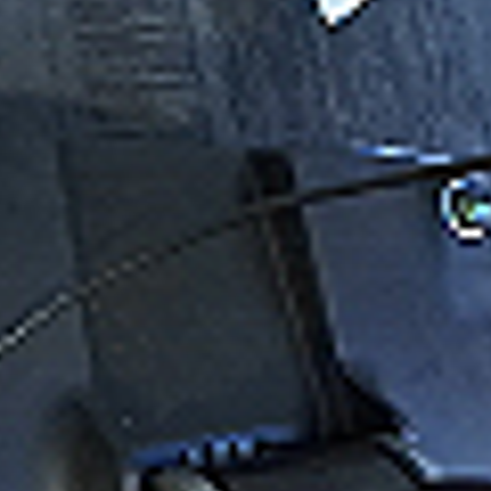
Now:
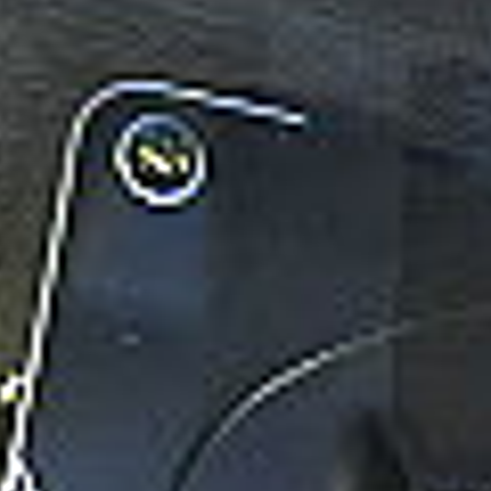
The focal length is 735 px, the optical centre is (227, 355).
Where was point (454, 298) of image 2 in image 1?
[142, 257]
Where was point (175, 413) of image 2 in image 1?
out of view
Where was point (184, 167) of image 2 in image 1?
out of view
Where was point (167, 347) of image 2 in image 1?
out of view
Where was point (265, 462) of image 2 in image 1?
out of view
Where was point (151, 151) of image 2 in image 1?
out of view
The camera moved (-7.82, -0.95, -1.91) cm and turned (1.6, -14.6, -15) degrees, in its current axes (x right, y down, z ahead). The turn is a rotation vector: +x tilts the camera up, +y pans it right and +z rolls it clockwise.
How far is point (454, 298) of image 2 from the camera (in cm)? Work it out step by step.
Match in image 1: (142, 257)
Lens distortion: small
With the camera's turn undone = (142, 257) rotated by (-1.6, 14.6, 15) degrees = (354, 283)
Parallax in x = 354 - 454 = -100 px
Pixels from centre = 354 - 227 = 127 px
Depth = (focal length * move right - pixels from centre * move ahead) / parallax = (735 * (-7.82) - 127 * (-1.91)) / (-100) = (-5747.7 - (-242.57)) / (-100) = -5505.13 / (-100) = 55.1 cm
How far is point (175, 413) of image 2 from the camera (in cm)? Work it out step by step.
Match in image 1: out of view, so can't triangulate
Depth: about 43.4 cm
